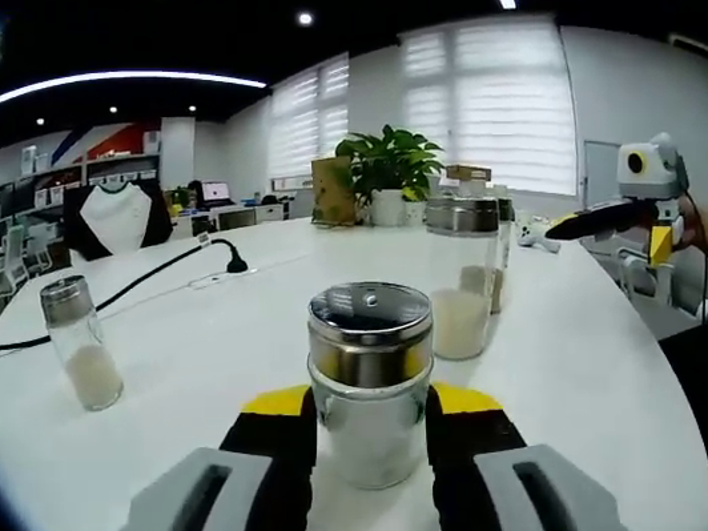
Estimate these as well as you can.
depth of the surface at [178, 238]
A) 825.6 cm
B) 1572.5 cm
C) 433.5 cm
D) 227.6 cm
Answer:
D
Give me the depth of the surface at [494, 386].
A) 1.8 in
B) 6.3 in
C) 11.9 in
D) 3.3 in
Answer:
B
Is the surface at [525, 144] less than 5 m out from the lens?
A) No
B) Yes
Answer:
B
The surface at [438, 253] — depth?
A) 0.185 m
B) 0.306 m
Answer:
A
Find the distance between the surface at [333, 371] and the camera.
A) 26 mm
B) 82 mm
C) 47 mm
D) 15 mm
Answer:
B
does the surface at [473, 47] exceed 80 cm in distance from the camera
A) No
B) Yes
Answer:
B
